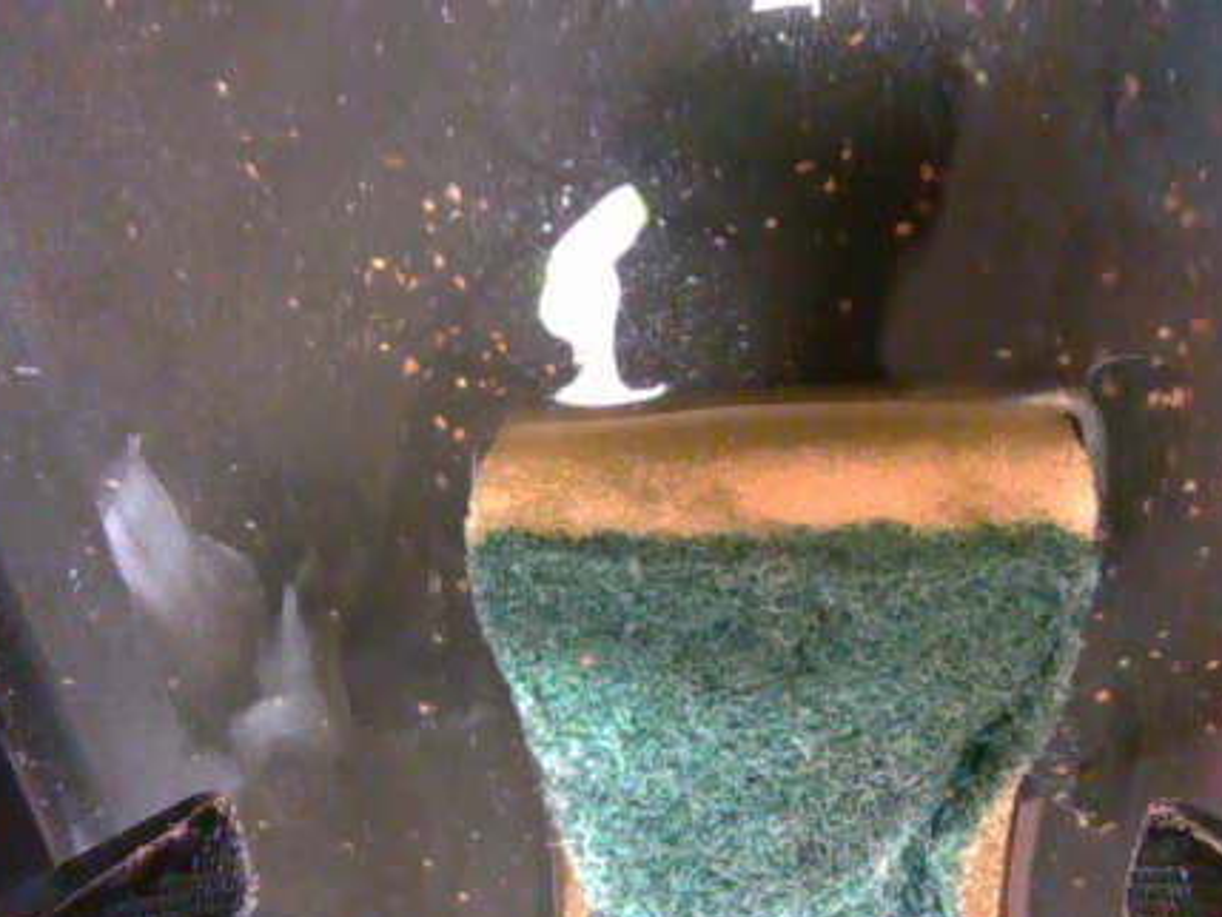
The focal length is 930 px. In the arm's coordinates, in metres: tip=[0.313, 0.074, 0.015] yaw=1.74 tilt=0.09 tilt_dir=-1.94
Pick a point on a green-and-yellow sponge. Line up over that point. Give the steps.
Green-and-yellow sponge: pixel (776, 656)
Where the gripper would land: (682, 848)
Gap right in the picture: about 0.008 m
Gap up in the picture: about 0.026 m
Picture right, in the arm's axes = (cos(yaw), sin(yaw)) = (cos(1.74), sin(1.74)) = (-0.168, 0.986)
Picture up, in the arm's axes = (-sin(yaw), cos(yaw)) = (-0.986, -0.168)
Move = gap right * picture right + gap up * picture up = 0.008 * (-0.168, 0.986) + 0.026 * (-0.986, -0.168) = (-0.027, 0.004) m
New position = tip + move = (0.313, 0.074) + (-0.027, 0.004) = (0.286, 0.078) m
Distance to move = sqrt((-0.027)^2 + 0.004^2) = 0.027 m
Already lined up (within 0.02 m)? 0.027 >= 0.02, so no
